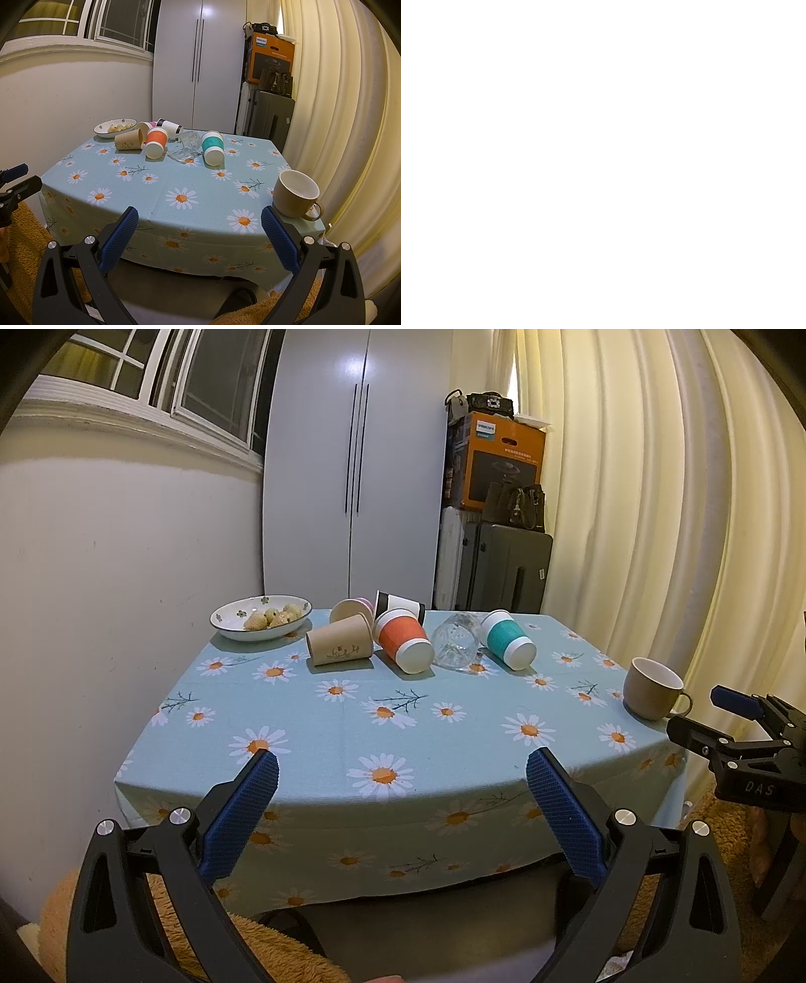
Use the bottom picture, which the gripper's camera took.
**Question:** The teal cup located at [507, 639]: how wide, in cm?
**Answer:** 6.4 centimetres.

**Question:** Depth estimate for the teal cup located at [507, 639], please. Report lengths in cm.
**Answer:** 47.5 centimetres.

